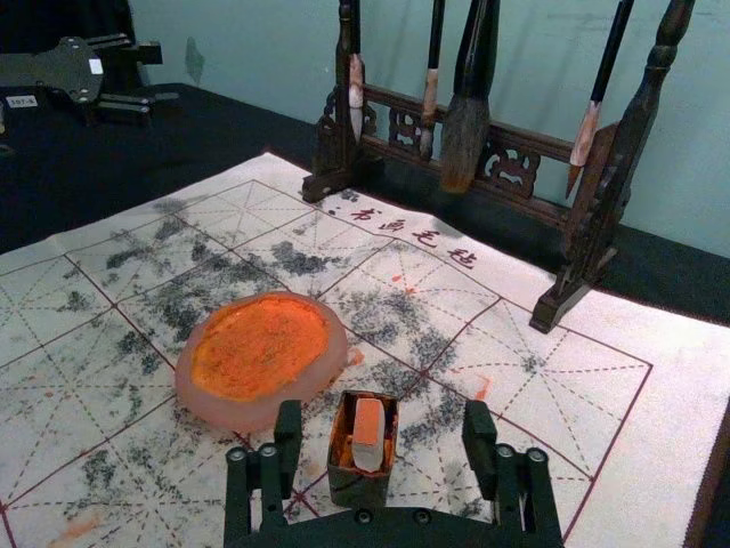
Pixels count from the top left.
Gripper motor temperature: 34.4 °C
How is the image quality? The image is a bit grainy, with dark areas in the background, but the main objects are clear enough to make out.
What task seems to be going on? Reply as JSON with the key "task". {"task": "handling a small stamp-like block in an open box, near a dish of paste"}
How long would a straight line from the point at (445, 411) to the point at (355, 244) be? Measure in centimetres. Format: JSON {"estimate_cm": 17.8}
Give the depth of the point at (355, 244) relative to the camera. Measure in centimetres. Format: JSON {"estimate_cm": 38.6}
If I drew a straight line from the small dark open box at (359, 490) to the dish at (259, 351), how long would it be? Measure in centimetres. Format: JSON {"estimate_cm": 11.0}
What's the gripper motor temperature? The gripper motor is at 34.4 °C.
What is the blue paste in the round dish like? It's orange, not blue, and looks rough.
